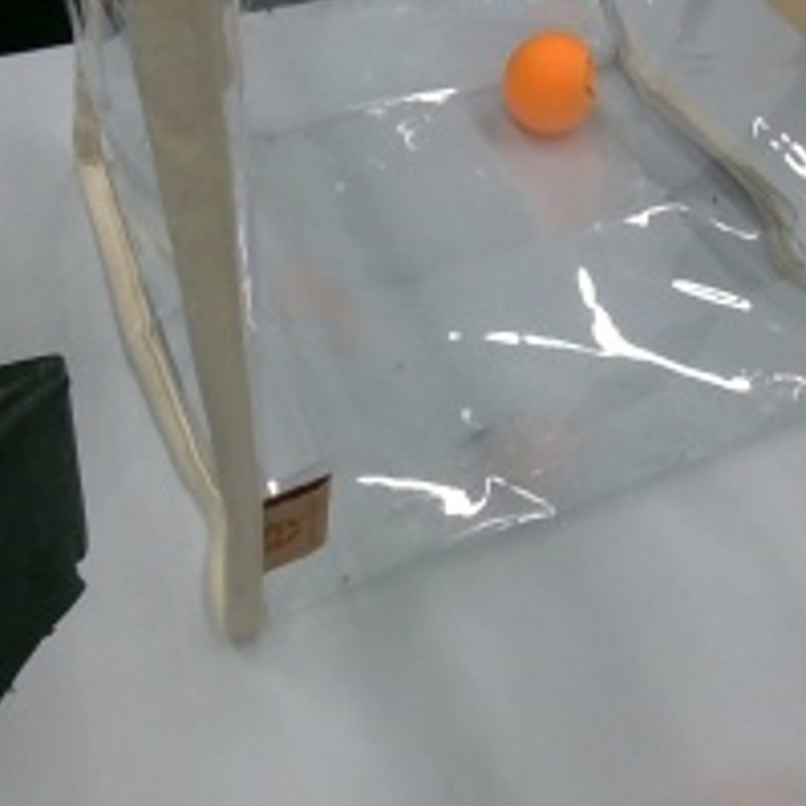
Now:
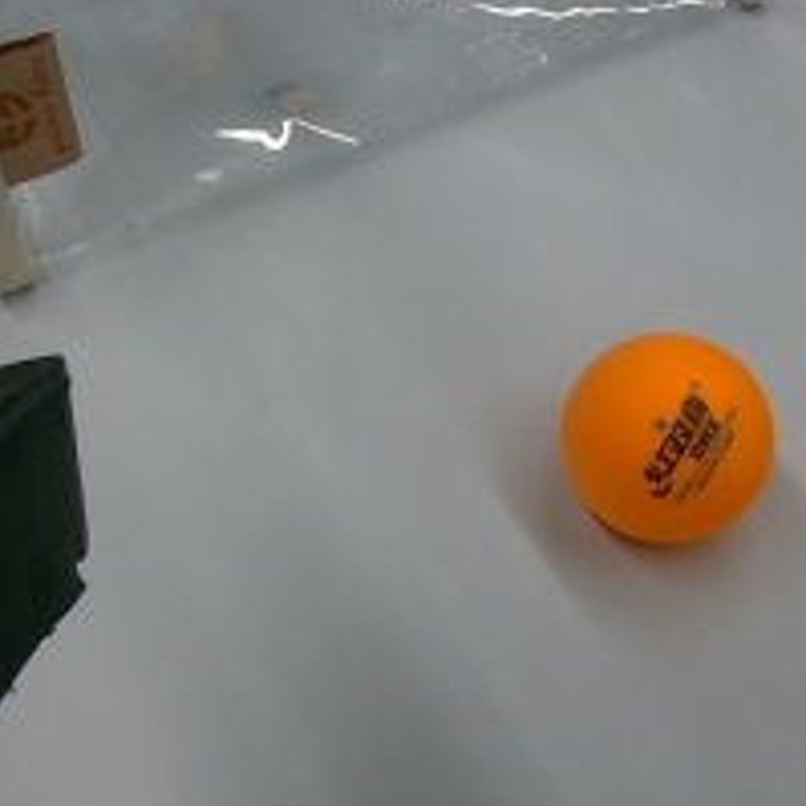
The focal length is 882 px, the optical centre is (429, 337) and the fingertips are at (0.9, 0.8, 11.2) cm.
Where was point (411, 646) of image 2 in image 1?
out of view
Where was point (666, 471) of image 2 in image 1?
out of view
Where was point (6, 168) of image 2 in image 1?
[267, 559]
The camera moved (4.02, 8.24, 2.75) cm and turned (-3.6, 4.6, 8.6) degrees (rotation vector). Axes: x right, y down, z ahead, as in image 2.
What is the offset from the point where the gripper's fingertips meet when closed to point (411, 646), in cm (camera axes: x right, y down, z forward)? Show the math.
In image 1: out of view, so can't triangulate
Depth by eye ≈ 16.3 cm
Right of the camera = (x - centre x) × depth / focal length = (411 - 429) × 16.3 / 882 = -0.3 cm
Down from the camera = (y - centre y) × depth / focal length = (646 - 337) × 16.3 / 882 = 5.7 cm
From the fingertips = (right, down, depth) - fingertips = (-0.3, 5.7, 16.3) - (0.9, 0.8, 11.2) = (-1.2, 4.9, 5.1) cm
Would the fingertips close on that exact spot? no
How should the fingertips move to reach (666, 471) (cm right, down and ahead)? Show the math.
In image 1: out of view, so can't triangulate
Depth by eye ≈ 15.2 cm
Right of the camera = (x - centre x) × depth / focal length = (666 - 429) × 15.2 / 882 = 4.1 cm
Down from the camera = (y - centre y) × depth / focal length = (471 - 337) × 15.2 / 882 = 2.3 cm
From the fingertips = (right, down, depth) - fingertips = (4.1, 2.3, 15.2) - (0.9, 0.8, 11.2) = (3.2, 1.5, 4.0) cm
Would the fingertips close on that exact spot? no
